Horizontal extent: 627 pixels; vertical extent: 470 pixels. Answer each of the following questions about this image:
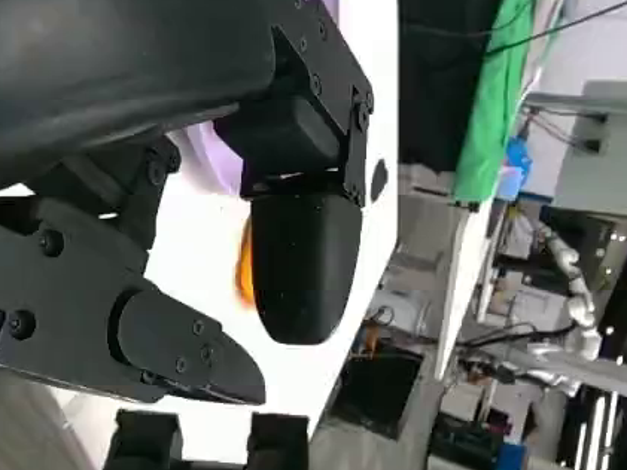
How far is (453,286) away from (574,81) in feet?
4.351

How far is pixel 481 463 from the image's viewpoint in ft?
16.678

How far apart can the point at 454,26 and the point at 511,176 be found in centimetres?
60.9

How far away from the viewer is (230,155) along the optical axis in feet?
1.251

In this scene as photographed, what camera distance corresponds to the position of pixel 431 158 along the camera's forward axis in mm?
1082

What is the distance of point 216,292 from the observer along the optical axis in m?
0.422

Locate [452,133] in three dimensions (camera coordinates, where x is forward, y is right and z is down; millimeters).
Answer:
(1030, 238, -177)

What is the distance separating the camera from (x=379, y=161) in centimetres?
72.9

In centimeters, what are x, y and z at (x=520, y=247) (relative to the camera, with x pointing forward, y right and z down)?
(303.9, 105.1, 6.6)

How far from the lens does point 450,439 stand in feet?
17.103

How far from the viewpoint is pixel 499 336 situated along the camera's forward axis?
257.2cm

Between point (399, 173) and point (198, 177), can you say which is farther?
point (399, 173)

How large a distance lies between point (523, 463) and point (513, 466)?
9.0 cm

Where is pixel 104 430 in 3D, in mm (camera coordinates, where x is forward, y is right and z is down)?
(324, -118, 111)

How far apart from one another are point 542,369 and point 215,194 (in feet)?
7.975

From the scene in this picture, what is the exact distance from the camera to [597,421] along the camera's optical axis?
16.177 ft

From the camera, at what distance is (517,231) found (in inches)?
118.11

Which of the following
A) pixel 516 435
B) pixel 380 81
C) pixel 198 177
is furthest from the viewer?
pixel 516 435

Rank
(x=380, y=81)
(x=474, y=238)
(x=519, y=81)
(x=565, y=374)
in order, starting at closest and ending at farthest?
(x=380, y=81) → (x=519, y=81) → (x=474, y=238) → (x=565, y=374)

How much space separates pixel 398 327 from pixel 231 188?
2.516 m

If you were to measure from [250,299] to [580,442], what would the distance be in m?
5.297

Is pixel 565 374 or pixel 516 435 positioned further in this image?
pixel 516 435
